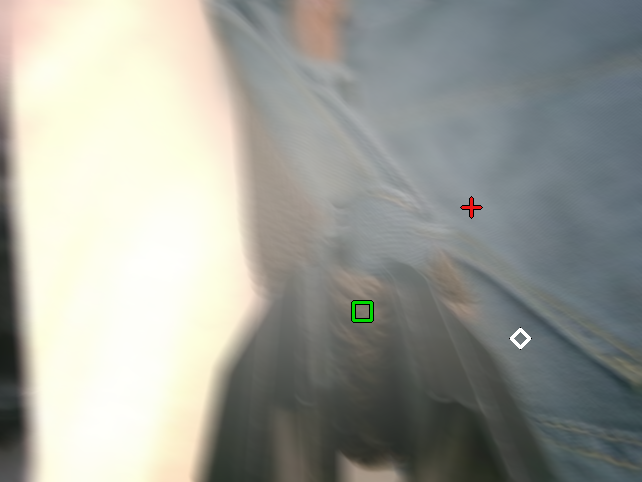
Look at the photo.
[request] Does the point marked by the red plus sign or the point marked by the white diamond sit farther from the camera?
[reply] The point marked by the red plus sign.
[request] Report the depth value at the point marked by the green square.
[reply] 2.9 in.
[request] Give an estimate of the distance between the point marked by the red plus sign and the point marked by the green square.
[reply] 3.4 in.
